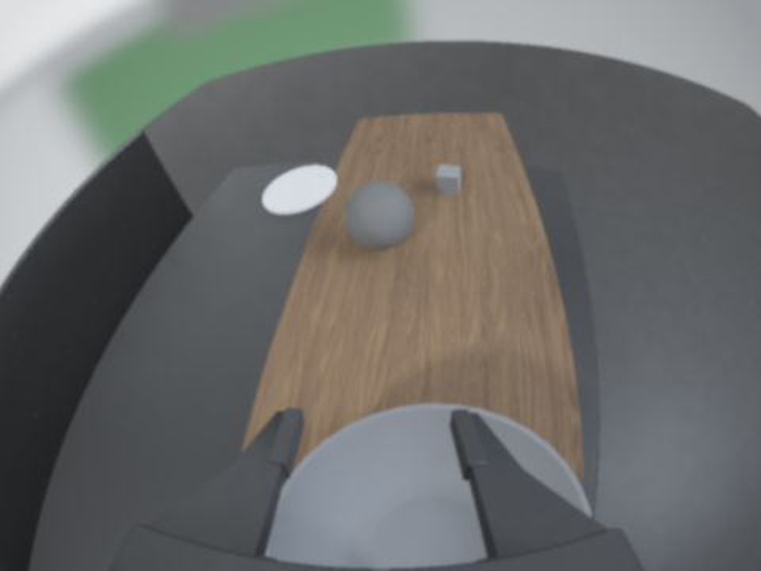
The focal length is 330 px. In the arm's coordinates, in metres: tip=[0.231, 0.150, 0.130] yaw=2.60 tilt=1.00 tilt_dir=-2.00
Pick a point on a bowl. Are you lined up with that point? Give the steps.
Bowl: at (398, 492)
Going straight down, the gripper lands at: (407, 466)
Error right in the image ≈ -0.007 m
Error up in the image ≈ -0.017 m
Image right, in the arm's axes = (cos(yaw), sin(yaw)) = (cos(2.60), sin(2.60)) = (-0.857, 0.516)
Image up, in the arm's axes = (-sin(yaw), cos(yaw)) = (-0.516, -0.857)
Move = error right × image right + error up × image up = -0.007 × (-0.857, 0.516) + (-0.017) × (-0.516, -0.857) = (0.015, 0.011) m
Target = tip + move = (0.231, 0.150) + (0.015, 0.011) = (0.246, 0.161) m
Length of the move = √(0.015² + 0.011²) = 0.019 m
Lined up (within 0.02 m)? 0.019 < 0.02, so yes
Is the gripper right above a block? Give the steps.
Block: at (447, 180)
Going straight down, the gripper lands at: (407, 466)
Error right in the image ≈ 0.058 m
Error up in the image ≈ 0.284 m
Image right, in the arm's axes = (cos(yaw), sin(yaw)) = (cos(2.60), sin(2.60)) = (-0.857, 0.516)
Image up, in the arm's axes = (-sin(yaw), cos(yaw)) = (-0.516, -0.857)
Move = error right × image right + error up × image up = 0.058 × (-0.857, 0.516) + 0.284 × (-0.516, -0.857) = (-0.196, -0.213) m
Target = tip + move = (0.231, 0.150) + (-0.196, -0.213) = (0.035, -0.063) m
Length of the move = √((-0.196)² + (-0.213)²) = 0.289 m
Lined up (within 0.02 m)? 0.289 ≥ 0.02, so no
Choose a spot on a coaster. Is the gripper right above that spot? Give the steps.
Coaster: at (300, 189)
Going straight down, the gripper lands at: (407, 466)
Error right in the image ≈ -0.127 m
Error up in the image ≈ 0.330 m
Image right, in the arm's axes = (cos(yaw), sin(yaw)) = (cos(2.60), sin(2.60)) = (-0.857, 0.516)
Image up, in the arm's axes = (-sin(yaw), cos(yaw)) = (-0.516, -0.857)
Move = error right × image right + error up × image up = -0.127 × (-0.857, 0.516) + 0.330 × (-0.516, -0.857) = (-0.061, -0.348) m
Target = tip + move = (0.231, 0.150) + (-0.061, -0.348) = (0.170, -0.198) m
Length of the move = √((-0.061)² + (-0.348)²) = 0.353 m
Lined up (within 0.02 m)? 0.353 ≥ 0.02, so no
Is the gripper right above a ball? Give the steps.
Ball: at (378, 214)
Going straight down, the gripper lands at: (407, 466)
Error right in the image ≈ -0.015 m
Error up in the image ≈ 0.193 m
Image right, in the arm's axes = (cos(yaw), sin(yaw)) = (cos(2.60), sin(2.60)) = (-0.857, 0.516)
Image up, in the arm's axes = (-sin(yaw), cos(yaw)) = (-0.516, -0.857)
Move = error right × image right + error up × image up = -0.015 × (-0.857, 0.516) + 0.193 × (-0.516, -0.857) = (-0.087, -0.173) m
Target = tip + move = (0.231, 0.150) + (-0.087, -0.173) = (0.144, -0.023) m
Length of the move = √((-0.087)² + (-0.173)²) = 0.194 m
Lined up (within 0.02 m)? 0.194 ≥ 0.02, so no
